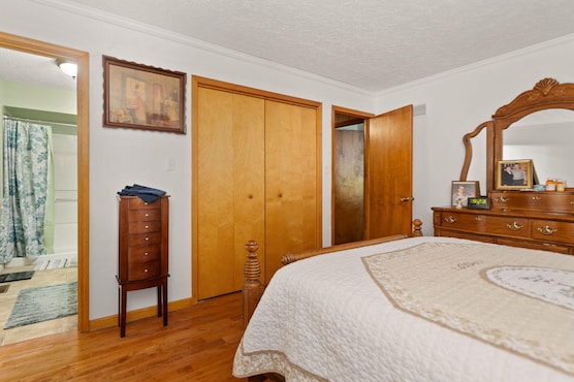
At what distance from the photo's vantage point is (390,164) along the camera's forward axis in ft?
12.6

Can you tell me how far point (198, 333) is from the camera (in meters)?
2.23

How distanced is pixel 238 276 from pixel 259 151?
52.1 inches

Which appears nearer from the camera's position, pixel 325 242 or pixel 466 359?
pixel 466 359

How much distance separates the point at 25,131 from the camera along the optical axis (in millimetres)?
3934

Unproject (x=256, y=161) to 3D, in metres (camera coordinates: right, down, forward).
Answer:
(-0.33, -0.32, 3.20)

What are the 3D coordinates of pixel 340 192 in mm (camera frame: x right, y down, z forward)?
(847, 20, 4855)

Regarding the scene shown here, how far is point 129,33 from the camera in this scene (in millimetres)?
2390

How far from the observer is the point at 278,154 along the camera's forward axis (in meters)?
3.37

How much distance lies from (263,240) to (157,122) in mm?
1602

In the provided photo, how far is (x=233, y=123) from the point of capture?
9.90ft

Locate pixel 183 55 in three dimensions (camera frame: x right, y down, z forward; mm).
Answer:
(-939, -1227, 2664)

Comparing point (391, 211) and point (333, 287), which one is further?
point (391, 211)

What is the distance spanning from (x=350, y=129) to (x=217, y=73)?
2.88 metres

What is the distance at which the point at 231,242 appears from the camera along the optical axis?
303 centimetres

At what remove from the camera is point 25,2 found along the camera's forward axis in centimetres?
198

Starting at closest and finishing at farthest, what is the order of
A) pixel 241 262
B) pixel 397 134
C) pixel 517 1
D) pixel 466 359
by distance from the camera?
pixel 466 359
pixel 517 1
pixel 241 262
pixel 397 134

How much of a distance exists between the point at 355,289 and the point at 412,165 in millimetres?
2924

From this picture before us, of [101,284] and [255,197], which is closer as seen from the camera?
[101,284]

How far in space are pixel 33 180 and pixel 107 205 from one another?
2716 millimetres

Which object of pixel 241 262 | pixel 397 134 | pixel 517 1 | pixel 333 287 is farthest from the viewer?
pixel 397 134

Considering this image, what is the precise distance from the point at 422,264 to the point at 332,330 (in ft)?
2.04

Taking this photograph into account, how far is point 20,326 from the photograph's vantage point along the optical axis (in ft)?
7.44
